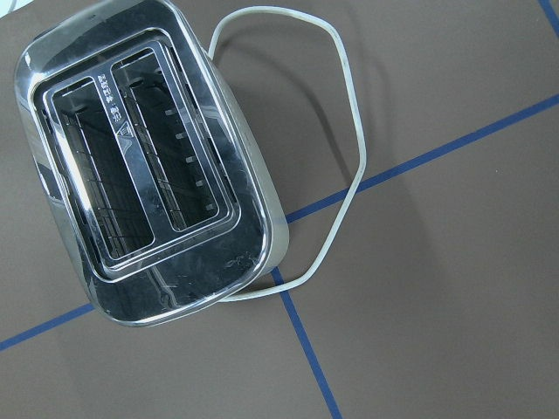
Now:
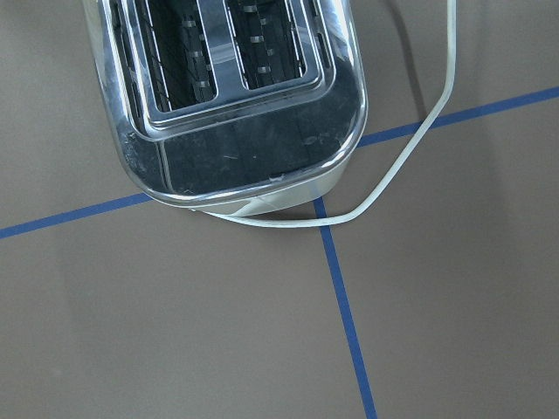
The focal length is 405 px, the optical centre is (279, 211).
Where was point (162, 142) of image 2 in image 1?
[118, 283]
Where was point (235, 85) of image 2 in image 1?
[167, 229]
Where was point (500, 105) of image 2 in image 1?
[413, 162]
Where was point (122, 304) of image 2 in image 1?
[124, 386]
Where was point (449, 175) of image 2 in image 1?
[380, 229]
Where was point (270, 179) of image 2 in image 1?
[205, 297]
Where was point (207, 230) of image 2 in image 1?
hidden
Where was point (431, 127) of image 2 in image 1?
[357, 191]
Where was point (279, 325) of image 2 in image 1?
[260, 383]
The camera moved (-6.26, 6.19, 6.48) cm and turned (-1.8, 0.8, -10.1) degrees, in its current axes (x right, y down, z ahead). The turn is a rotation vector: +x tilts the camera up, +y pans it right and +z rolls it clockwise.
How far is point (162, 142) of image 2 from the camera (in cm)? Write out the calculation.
Match in image 1: (118, 283)
Lens distortion: small
Without the rotation = (118, 283) rotated by (1.8, -0.8, 10.1) degrees = (103, 241)
Shift in y = 241 - 142 = 99 px
Pixels from centre = 241 - 211 = 30 px
Depth = (focal length · move down - pixels from centre · move ahead) / shift = (405 · 6.19 - 30 · 6.48) / 99 = (2506.95 - 194.4) / 99 = 2312.55 / 99 = 23.4 cm
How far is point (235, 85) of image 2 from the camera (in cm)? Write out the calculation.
Match in image 1: (167, 229)
Lens distortion: small
Without the rotation = (167, 229) rotated by (1.8, -0.8, 10.1) degrees = (161, 196)
Shift in y = 196 - 85 = 111 px
Pixels from centre = 196 - 211 = -15 px
Depth = (focal length · move down - pixels from centre · move ahead) / shift = (405 · 6.19 - (-15) · 6.48) / 111 = (2506.95 - (-97.2)) / 111 = 2604.15 / 111 = 23.5 cm
